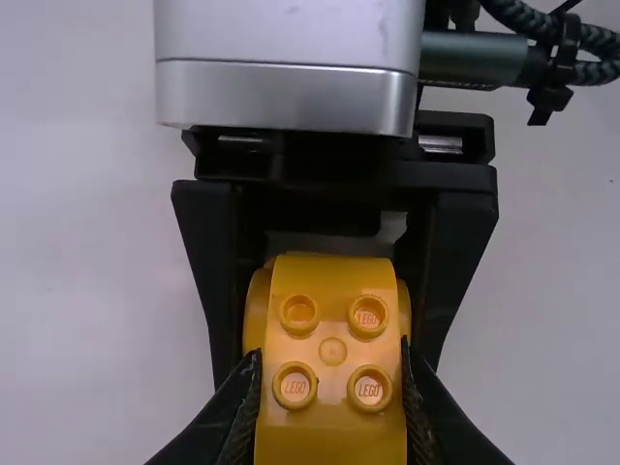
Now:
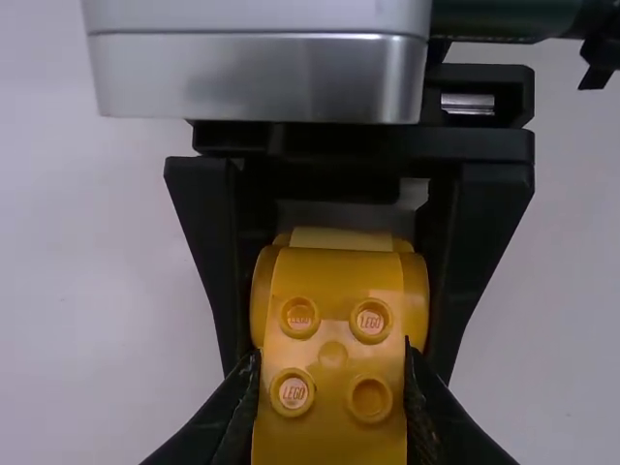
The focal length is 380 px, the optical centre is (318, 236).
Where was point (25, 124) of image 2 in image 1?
[39, 141]
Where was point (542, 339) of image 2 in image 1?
[500, 336]
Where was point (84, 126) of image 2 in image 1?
[94, 145]
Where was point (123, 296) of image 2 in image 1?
[120, 292]
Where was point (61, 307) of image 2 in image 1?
[59, 300]
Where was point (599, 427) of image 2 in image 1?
[549, 411]
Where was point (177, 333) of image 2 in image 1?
[170, 325]
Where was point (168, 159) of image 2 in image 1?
moved
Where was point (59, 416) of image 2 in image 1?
[49, 399]
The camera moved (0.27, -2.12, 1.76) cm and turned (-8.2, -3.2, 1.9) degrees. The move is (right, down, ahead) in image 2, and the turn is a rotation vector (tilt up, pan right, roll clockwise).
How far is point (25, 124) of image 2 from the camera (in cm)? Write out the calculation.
In image 1: (39, 141)
Lens distortion: small
With the camera's turn undone = (39, 141) rotated by (8.2, 3.2, -1.9) degrees = (55, 95)
Parallax in x = 55 - 25 = 30 px
Pixels from centre = 55 - 318 = -263 px
Depth = (focal length * move right - pixels from centre * move ahead) / parallax = (380 * 0.27 - (-263) * 1.76) / 30 = (102.6 - (-462.88)) / 30 = 565.48 / 30 = 18.8 cm
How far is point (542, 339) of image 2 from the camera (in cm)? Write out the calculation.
In image 1: (500, 336)
Lens distortion: small
With the camera's turn undone = (500, 336) rotated by (8.2, 3.2, -1.9) degrees = (524, 275)
Parallax in y = 275 - 339 = -64 px
Pixels from centre = 275 - 236 = 39 px
Depth = (focal length * move down - pixels from centre * move ahead) / parallax = (380 * (-2.12) - 39 * 1.76) / (-64) = (-805.6 - 68.64) / (-64) = -874.24 / (-64) = 13.7 cm
